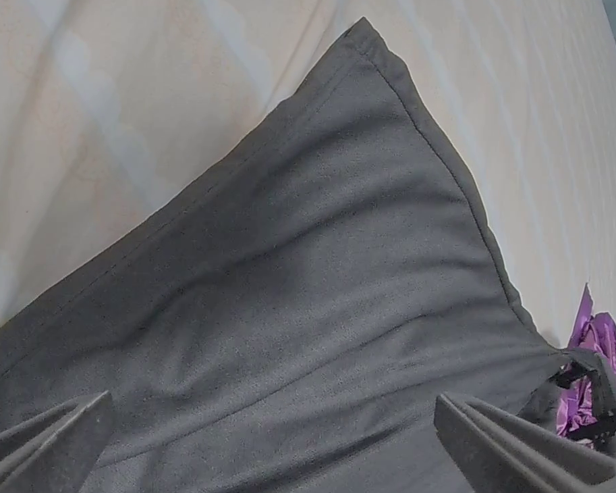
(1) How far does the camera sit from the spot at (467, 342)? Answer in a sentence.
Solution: The distance between the lens and the spot at (467, 342) is 27.8 cm.
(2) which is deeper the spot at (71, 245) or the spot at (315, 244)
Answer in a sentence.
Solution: Ranking the spot at (71, 245) and the spot at (315, 244) by depth, the farther comes out as the spot at (315, 244).
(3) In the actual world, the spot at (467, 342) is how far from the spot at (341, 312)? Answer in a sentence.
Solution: From the spot at (467, 342) to the spot at (341, 312) it is 14.7 cm.
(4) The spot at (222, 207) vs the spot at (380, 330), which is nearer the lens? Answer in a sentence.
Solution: Checking the spot at (222, 207) against the spot at (380, 330), the one with less depth is the spot at (222, 207).
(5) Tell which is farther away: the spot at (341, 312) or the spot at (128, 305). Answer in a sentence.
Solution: Out of the spot at (341, 312) and the spot at (128, 305), the one further from the camera is the spot at (341, 312).
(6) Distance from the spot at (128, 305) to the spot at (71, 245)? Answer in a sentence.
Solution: As the crow flies, the spot at (71, 245) to the spot at (128, 305) is 3.4 cm.
